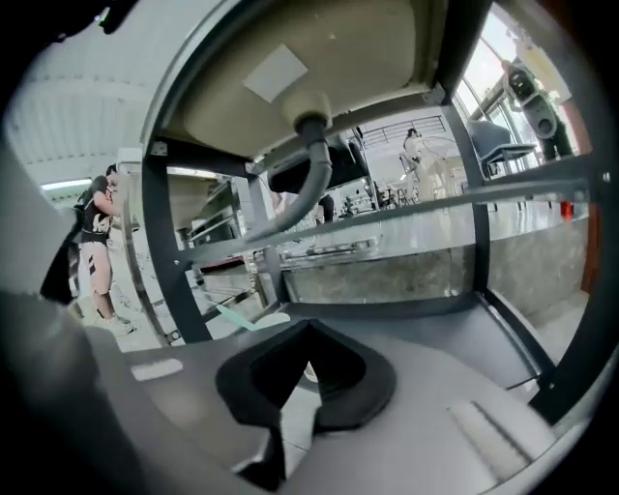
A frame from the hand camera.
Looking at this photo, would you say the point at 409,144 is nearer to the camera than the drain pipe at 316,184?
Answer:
Nope.
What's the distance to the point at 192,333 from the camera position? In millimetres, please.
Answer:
248 millimetres.
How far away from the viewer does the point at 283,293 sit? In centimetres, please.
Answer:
55.6 centimetres.
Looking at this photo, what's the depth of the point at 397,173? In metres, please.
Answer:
4.797 metres.
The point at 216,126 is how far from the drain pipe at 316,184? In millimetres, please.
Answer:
225 millimetres.
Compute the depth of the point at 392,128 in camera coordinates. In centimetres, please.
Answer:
425.3 centimetres.
